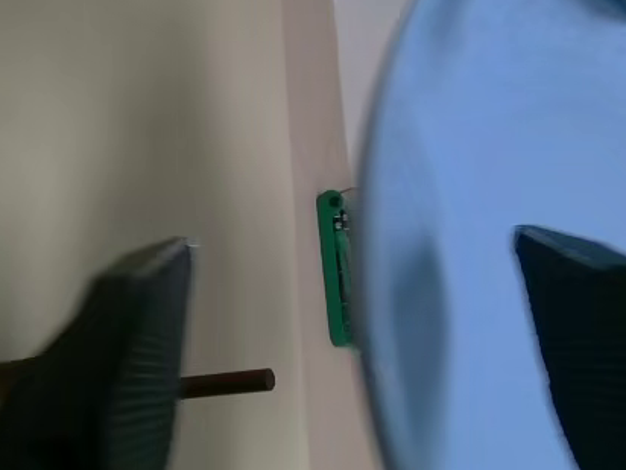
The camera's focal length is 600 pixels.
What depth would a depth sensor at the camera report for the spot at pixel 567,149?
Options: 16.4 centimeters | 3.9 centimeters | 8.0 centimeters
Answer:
16.4 centimeters
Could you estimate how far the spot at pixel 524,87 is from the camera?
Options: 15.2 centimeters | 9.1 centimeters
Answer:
15.2 centimeters
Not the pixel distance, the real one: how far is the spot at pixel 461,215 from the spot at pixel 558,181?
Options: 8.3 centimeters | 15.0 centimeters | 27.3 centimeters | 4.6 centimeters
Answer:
4.6 centimeters
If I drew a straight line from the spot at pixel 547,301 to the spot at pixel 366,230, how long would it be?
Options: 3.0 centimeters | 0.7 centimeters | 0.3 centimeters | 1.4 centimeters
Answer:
3.0 centimeters
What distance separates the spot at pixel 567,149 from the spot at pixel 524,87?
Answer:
2.4 centimeters
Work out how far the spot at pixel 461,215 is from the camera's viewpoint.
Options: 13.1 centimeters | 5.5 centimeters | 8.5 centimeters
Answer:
13.1 centimeters
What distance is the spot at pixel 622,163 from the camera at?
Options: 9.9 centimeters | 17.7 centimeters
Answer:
17.7 centimeters
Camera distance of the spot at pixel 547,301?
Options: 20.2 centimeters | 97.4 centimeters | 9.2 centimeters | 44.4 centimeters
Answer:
9.2 centimeters
